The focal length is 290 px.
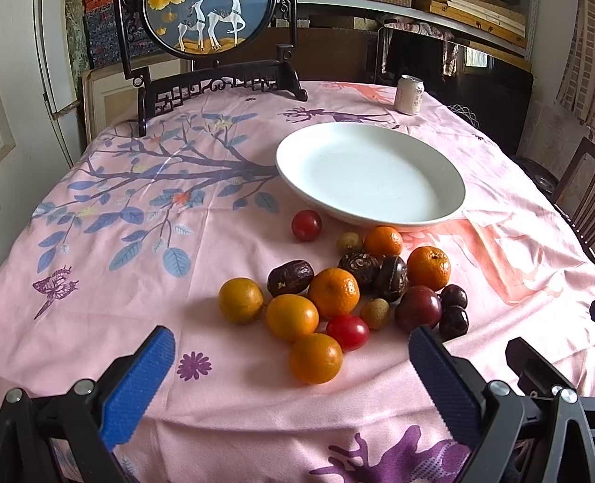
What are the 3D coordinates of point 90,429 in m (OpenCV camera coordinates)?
(-0.050, 0.046, 0.045)

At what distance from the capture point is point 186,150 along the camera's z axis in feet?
1.427

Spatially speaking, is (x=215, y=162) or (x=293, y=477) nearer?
(x=293, y=477)

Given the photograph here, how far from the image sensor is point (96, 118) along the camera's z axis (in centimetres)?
114.2

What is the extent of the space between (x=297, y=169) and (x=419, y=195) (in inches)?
6.48

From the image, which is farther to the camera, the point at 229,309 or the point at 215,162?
the point at 215,162

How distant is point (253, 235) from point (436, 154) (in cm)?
30.4

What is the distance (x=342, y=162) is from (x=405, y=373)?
30.4cm

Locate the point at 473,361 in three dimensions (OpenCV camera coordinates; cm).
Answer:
(14.7, 9.9, 19.1)

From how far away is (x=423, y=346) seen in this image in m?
0.098

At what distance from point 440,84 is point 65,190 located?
1.504m

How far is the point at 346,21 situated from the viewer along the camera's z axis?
1082 mm

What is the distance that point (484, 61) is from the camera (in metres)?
1.027

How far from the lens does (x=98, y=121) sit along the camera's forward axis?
1.155 m

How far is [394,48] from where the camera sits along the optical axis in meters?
1.043

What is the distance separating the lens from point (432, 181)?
37.5 cm

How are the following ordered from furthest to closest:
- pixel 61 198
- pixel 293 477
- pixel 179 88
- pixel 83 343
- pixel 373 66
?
pixel 373 66, pixel 179 88, pixel 61 198, pixel 83 343, pixel 293 477

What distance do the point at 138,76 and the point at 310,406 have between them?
0.648 metres

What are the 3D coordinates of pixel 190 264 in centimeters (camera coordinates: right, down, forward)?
(-10.4, 2.2, 26.7)

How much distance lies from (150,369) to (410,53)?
1455 mm

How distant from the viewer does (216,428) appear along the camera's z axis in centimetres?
14.2

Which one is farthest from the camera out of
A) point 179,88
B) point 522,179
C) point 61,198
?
point 179,88

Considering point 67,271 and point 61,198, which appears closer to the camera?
point 67,271
